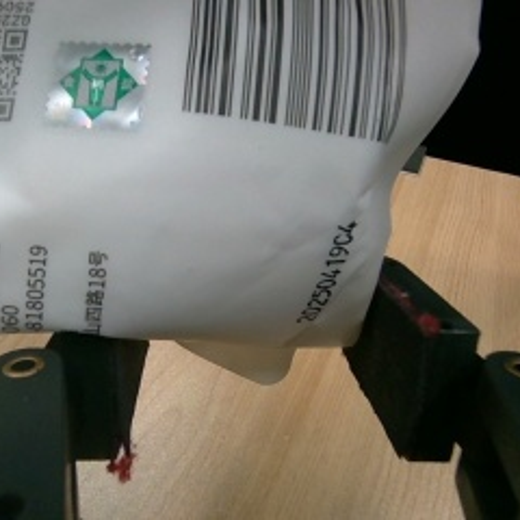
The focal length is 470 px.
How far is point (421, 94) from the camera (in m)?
0.06
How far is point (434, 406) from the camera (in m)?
0.07
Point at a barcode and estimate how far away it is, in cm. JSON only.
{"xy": [293, 59], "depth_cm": 6.0}
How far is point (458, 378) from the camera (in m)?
0.07
